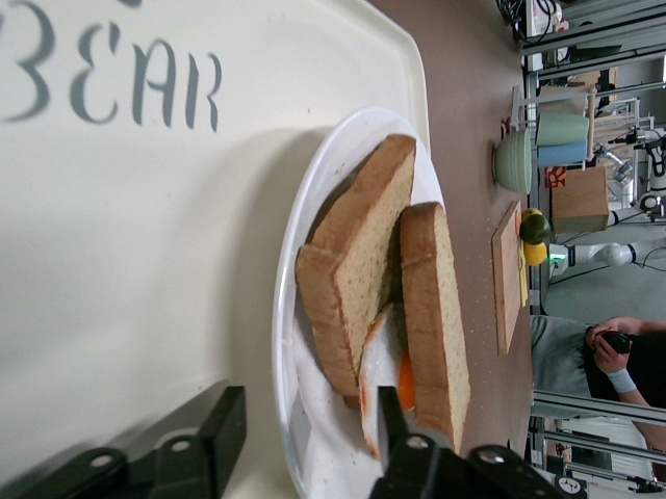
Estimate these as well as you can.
<question>Quick one: how much further out is the spot at pixel column 251, row 79 than the spot at pixel column 7, row 212?
a. 1.8in
b. 3.1in</question>
<answer>b. 3.1in</answer>
<question>The spot at pixel column 122, row 69 vs the spot at pixel column 581, row 278: is the first one nearer the camera?
a. No
b. Yes</question>
<answer>b. Yes</answer>
<question>For this image, determine the depth of the spot at pixel column 90, row 478.
a. 6.8in
b. 3.9in</question>
<answer>b. 3.9in</answer>
<question>Work out whether the spot at pixel column 337, row 348 or the spot at pixel column 299, row 471 is the more distant one.
a. the spot at pixel column 337, row 348
b. the spot at pixel column 299, row 471</question>
<answer>a. the spot at pixel column 337, row 348</answer>
<question>How far apart are the spot at pixel column 90, row 478 and the spot at pixel column 251, row 79 in real space, point to point?
a. 12.9in
b. 6.2in
c. 26.6in</question>
<answer>b. 6.2in</answer>
